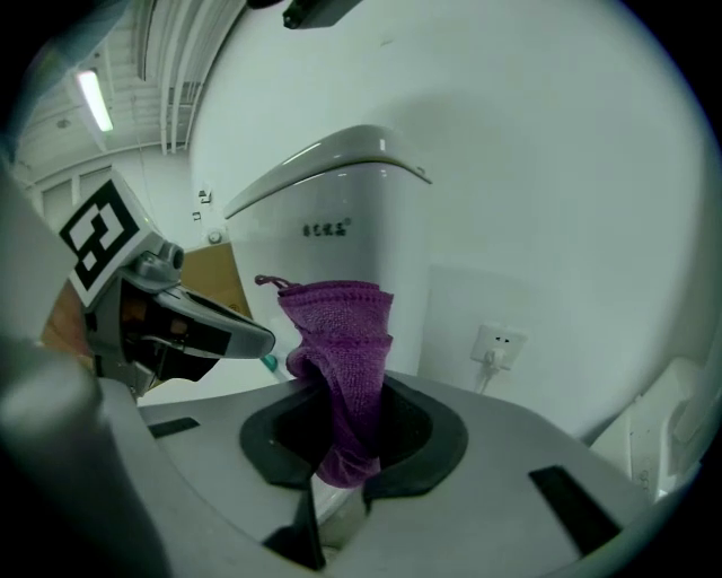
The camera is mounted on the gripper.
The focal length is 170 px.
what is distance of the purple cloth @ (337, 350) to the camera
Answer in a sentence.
The estimated depth of the purple cloth @ (337, 350) from the camera is 7.8 cm.
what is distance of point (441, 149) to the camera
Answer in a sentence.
The estimated depth of point (441, 149) from the camera is 21.2 cm.
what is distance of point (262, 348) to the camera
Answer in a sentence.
The estimated depth of point (262, 348) from the camera is 13.6 cm.
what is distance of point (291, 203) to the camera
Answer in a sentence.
The estimated depth of point (291, 203) from the camera is 13.2 cm.
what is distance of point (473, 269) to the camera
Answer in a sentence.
The estimated depth of point (473, 269) from the camera is 24.9 cm.
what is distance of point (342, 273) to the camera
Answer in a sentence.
The estimated depth of point (342, 273) from the camera is 12.5 cm.
